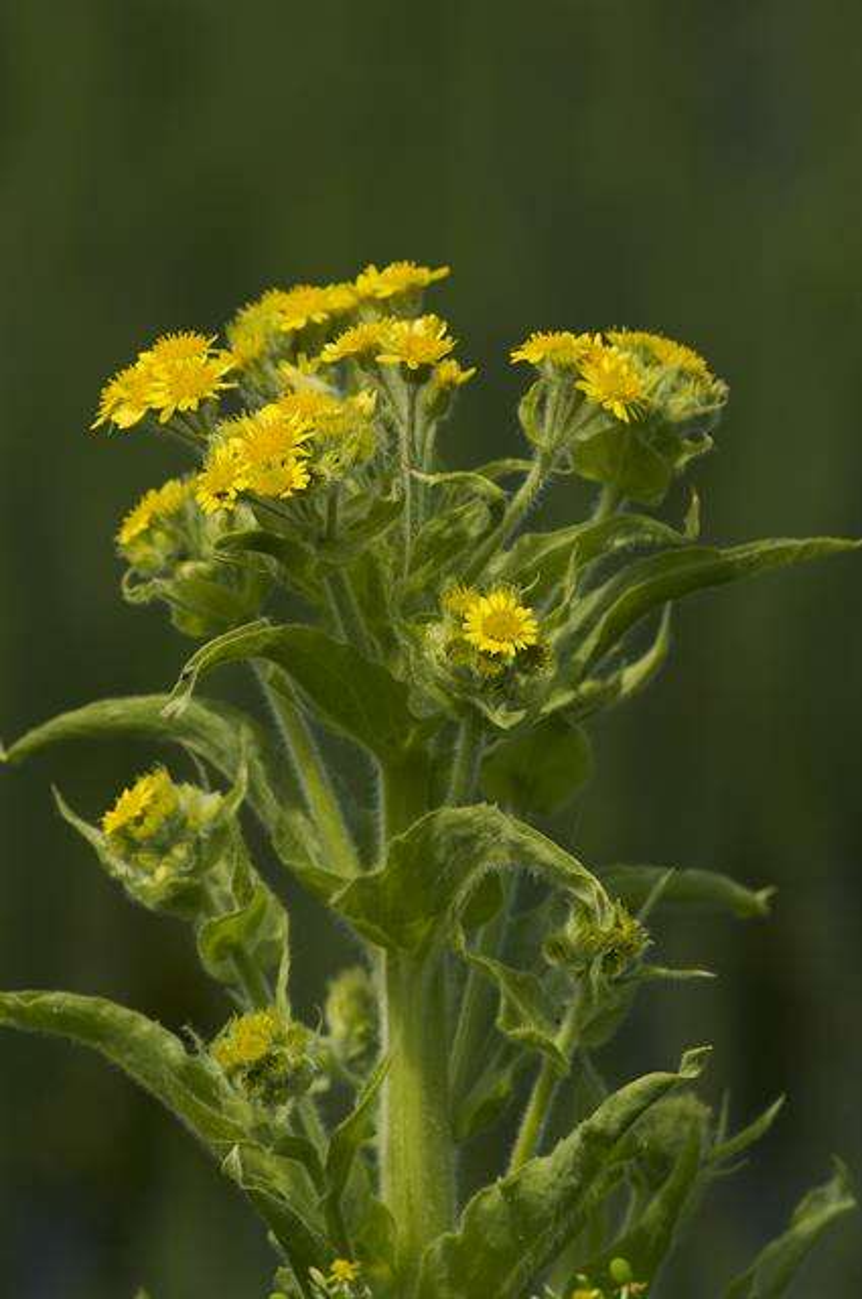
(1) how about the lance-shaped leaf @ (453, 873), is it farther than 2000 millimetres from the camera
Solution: No.
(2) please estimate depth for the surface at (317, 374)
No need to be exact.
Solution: 728 millimetres.
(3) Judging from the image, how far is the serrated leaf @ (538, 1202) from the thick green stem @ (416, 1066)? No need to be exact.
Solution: 42 millimetres.
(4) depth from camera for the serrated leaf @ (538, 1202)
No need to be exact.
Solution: 715 millimetres.
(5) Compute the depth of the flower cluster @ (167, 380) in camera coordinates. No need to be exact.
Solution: 707 millimetres.
